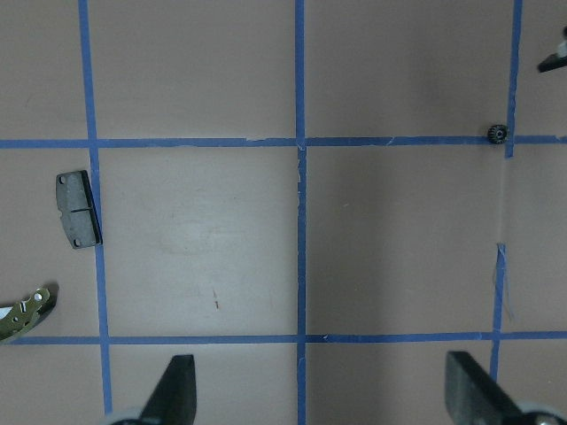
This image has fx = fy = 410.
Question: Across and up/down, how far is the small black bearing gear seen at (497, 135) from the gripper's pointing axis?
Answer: right: 22.7 centimeters, then up: 11.2 centimeters

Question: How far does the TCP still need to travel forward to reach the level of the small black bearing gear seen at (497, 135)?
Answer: 32.5 centimeters

